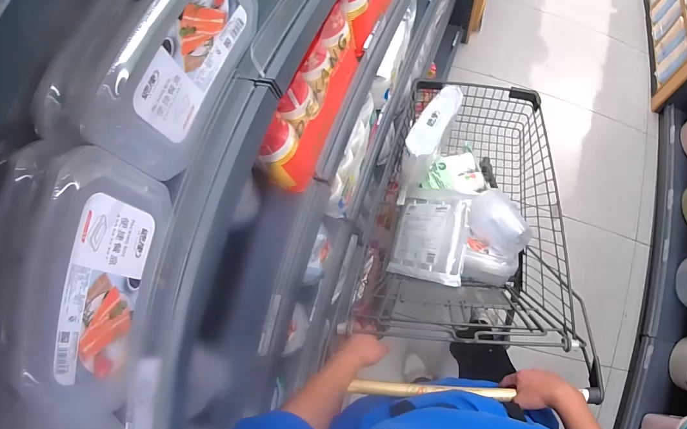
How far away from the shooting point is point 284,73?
0.422 meters

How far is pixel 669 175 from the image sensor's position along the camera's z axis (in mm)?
1435

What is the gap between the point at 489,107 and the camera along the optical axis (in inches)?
44.78

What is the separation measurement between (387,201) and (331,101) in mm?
690

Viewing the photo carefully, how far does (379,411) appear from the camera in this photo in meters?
0.612

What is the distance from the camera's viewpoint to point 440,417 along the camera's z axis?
45.5cm

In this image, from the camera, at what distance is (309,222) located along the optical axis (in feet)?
2.261

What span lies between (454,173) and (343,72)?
2.129 feet

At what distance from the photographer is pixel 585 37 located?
192.6cm

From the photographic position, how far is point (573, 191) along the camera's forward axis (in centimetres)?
162.5

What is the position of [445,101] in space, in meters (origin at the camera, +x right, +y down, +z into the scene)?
(0.269, -0.315, 1.044)

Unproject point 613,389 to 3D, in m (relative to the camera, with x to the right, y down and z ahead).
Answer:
(1.171, 0.780, 1.343)

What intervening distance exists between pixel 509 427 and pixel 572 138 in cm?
171.8

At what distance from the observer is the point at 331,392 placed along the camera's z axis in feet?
1.894

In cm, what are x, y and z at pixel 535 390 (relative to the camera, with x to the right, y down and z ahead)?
(29.8, 28.3, 53.6)
